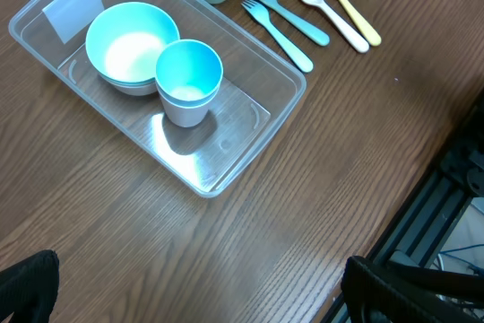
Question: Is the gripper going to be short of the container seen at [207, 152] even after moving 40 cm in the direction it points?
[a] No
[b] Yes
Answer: [a]

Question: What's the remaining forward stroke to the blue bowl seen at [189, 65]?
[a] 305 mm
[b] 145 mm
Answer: [a]

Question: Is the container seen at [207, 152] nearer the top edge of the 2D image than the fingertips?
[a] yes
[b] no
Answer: [a]

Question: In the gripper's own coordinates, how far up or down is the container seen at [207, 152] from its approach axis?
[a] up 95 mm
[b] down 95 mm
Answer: [b]

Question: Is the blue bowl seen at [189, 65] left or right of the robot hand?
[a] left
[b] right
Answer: [a]

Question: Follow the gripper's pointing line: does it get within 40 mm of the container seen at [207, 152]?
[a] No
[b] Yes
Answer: [a]

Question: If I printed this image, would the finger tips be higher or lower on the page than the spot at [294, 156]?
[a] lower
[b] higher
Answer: [a]

